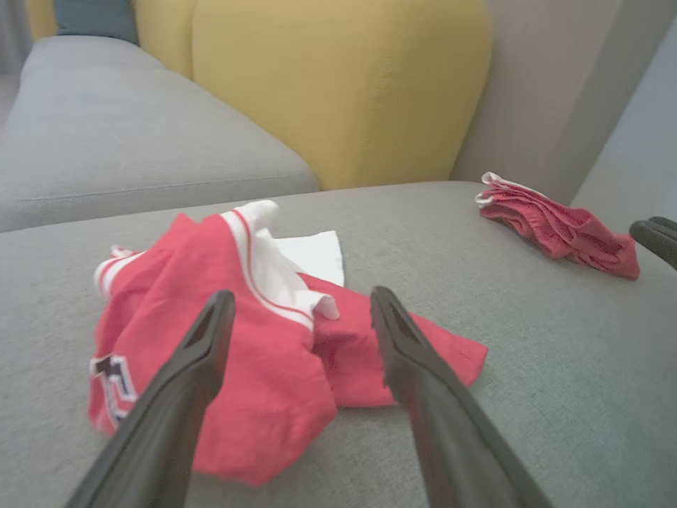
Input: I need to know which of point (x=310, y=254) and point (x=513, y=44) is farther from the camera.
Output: point (x=513, y=44)
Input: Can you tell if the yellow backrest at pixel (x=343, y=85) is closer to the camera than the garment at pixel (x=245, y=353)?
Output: no
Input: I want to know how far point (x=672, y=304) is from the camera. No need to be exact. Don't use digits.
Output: four hundred twenty millimetres
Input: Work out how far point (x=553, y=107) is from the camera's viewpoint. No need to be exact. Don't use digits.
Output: six hundred eighty-nine millimetres
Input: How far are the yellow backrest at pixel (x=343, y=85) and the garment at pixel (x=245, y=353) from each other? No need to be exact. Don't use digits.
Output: six hundred twenty-one millimetres
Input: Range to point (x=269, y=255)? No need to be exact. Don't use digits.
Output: two hundred twenty-five millimetres
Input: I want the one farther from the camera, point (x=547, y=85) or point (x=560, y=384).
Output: point (x=547, y=85)
